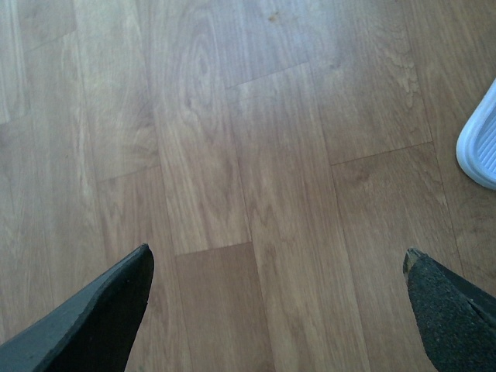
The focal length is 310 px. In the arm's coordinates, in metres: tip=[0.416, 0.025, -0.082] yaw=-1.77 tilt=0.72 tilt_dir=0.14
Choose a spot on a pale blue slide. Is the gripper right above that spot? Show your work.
Pale blue slide: pixel (476, 146)
Going straight down, the gripper lands at: (315, 242)
Error right in the picture ≈ 0.154 m
Error up in the picture ≈ 0.095 m
Picture right, in the arm's axes = (cos(yaw), sin(yaw)) = (cos(-1.77), sin(-1.77)) = (-0.198, -0.980)
Picture up, in the arm's axes = (-sin(yaw), cos(yaw)) = (0.980, -0.198)
Move = error right × picture right + error up × picture up = 0.154 × (-0.198, -0.980) + 0.095 × (0.980, -0.198) = (0.063, -0.170) m
New position = tip + move = (0.416, 0.025) + (0.063, -0.170) = (0.479, -0.145) m
Distance to move = √(0.063² + (-0.170)²) = 0.181 m
Lined up (within 0.02 m)? 0.181 ≥ 0.02, so no
